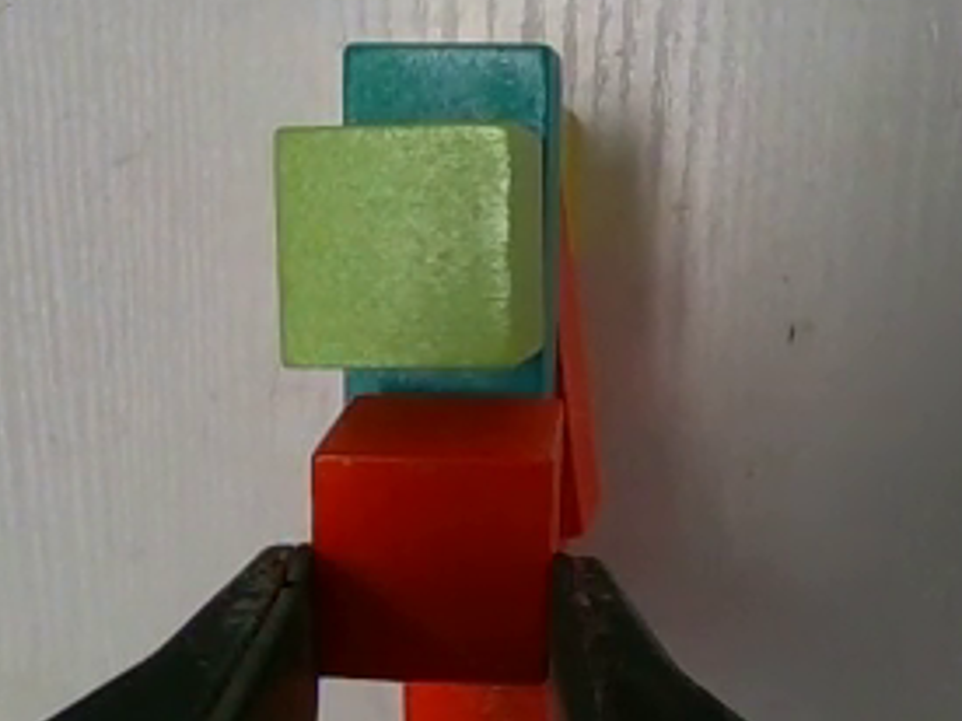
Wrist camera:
- What distance is the red block located at <428, 488> from the camera at in cm? Tell me briefly.
- I'd say 14.3 centimeters.
- Would a 5 centimeters slot accommodate the red block located at <428, 488> widthwise? Return a boolean.
- true
- For this image, determine the depth of the lime green cube located at <414, 218>. In cm, please. Tell me briefly.
- The camera is 14.1 centimeters from the lime green cube located at <414, 218>.
- How wide do my fingers need to spread to hold the lime green cube located at <414, 218> in cm? Tell me briefly.
- That'd be about 2.8 centimeters.
